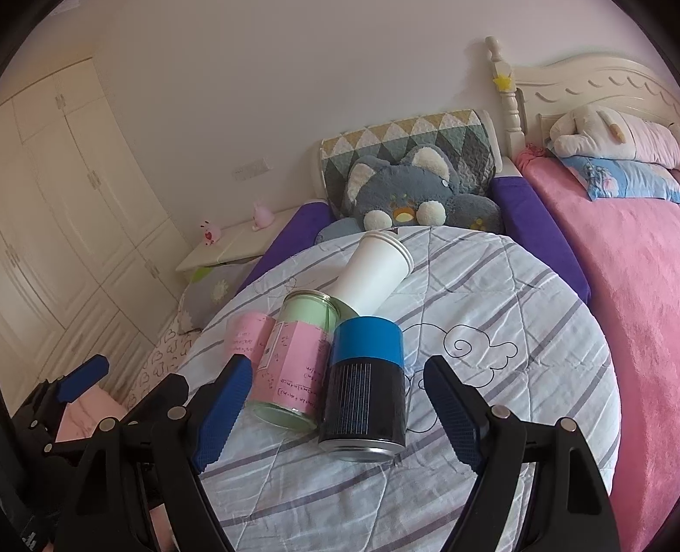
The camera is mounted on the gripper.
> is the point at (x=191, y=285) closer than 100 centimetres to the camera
Nope.
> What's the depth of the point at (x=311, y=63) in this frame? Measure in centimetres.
Depth: 88.2 centimetres.
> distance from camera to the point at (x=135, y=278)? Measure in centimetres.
Depth: 149.2 centimetres.
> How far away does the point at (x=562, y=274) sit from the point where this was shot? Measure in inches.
Looks like 15.7 inches.
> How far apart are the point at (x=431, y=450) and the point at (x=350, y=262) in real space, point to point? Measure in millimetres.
That's roughly 217 millimetres.
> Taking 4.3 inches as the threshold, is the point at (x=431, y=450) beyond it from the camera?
Yep.
